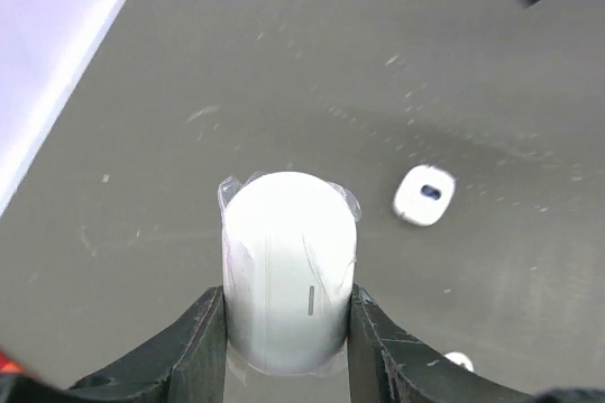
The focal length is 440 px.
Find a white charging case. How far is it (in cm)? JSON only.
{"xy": [287, 225], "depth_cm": 11.8}
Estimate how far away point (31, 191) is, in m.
0.53
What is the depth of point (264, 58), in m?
0.52
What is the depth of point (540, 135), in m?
0.41
